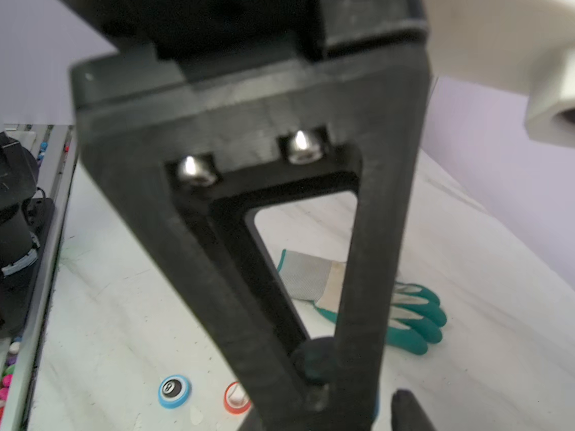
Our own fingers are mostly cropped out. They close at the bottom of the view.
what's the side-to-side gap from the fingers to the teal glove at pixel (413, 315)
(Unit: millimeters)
98 right
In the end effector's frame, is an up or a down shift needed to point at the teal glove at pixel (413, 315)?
down
